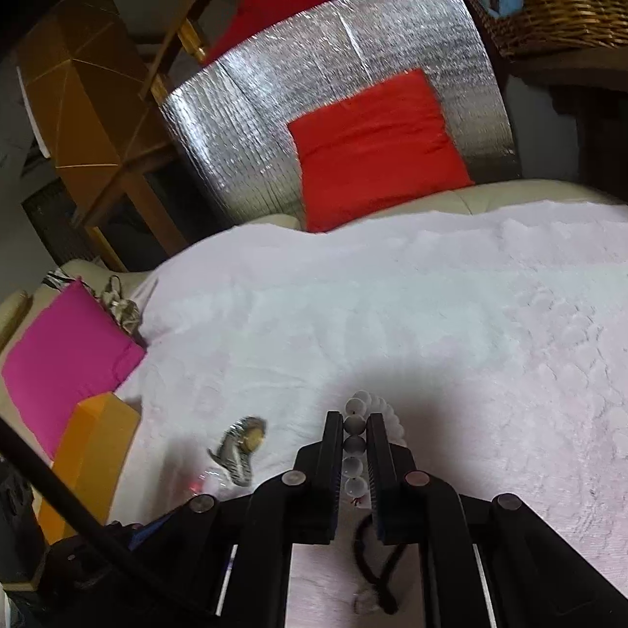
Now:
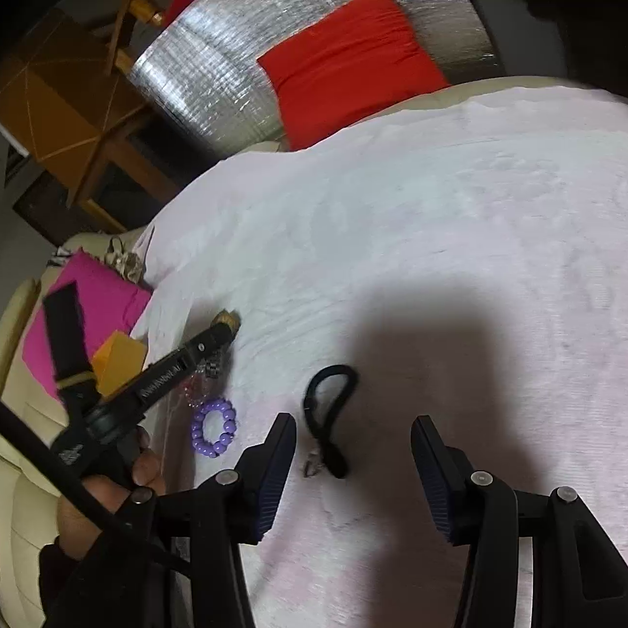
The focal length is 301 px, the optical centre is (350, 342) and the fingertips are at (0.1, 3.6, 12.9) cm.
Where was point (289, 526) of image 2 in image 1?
out of view
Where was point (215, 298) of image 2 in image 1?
[226, 389]
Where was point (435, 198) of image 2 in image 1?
[481, 337]
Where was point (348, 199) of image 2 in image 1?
[384, 314]
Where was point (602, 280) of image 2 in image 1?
[627, 430]
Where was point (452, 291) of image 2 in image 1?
[499, 445]
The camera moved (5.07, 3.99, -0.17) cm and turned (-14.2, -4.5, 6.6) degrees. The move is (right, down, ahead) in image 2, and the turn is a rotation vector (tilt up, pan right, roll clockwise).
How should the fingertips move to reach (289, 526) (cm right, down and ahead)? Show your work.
Match in image 1: out of view, so can't triangulate
Depth ≈ 14.7 cm
Right of the camera ≈ -3.5 cm
Down from the camera ≈ 10.5 cm
From the fingertips = (right, down, depth) − fingertips = (-3.5, 10.5, 14.7) − (0.1, 3.6, 12.9) = (-3.6, 6.9, 1.8) cm
Would closing now pinch that exact spot? no
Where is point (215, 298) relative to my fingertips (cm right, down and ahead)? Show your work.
Match in image 1: (226, 389)
Lens distortion: too large to triangulate
Depth ≈ 32.6 cm
Right of the camera ≈ -15.9 cm
Down from the camera ≈ -5.2 cm
From the fingertips = (right, down, depth) − fingertips = (-15.9, -5.2, 32.6) − (0.1, 3.6, 12.9) = (-16.0, -8.8, 19.7) cm
Would closing now pinch that exact spot? no
